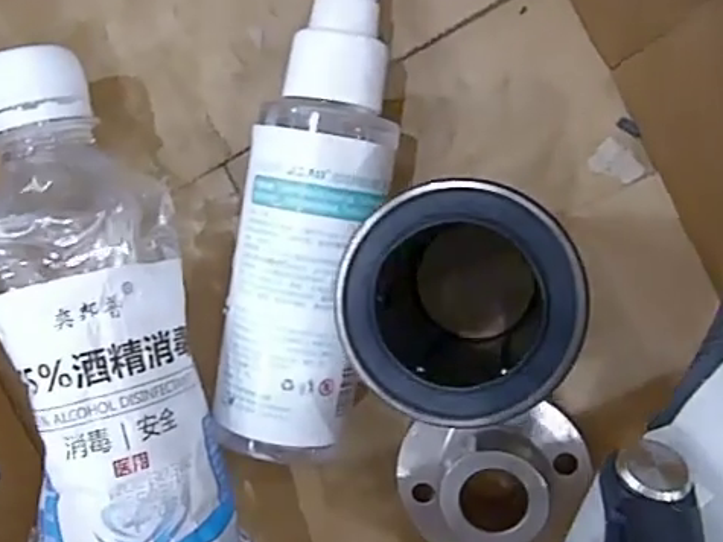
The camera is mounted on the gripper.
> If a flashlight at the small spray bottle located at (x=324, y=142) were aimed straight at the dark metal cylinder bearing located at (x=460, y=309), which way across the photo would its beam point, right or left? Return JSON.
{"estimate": "right"}
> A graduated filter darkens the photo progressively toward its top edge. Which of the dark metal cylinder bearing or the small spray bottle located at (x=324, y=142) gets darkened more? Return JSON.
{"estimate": "the small spray bottle"}
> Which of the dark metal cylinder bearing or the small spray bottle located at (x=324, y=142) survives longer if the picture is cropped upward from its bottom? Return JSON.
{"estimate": "the small spray bottle"}
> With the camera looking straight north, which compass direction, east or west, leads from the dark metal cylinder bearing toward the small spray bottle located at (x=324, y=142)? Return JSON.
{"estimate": "west"}
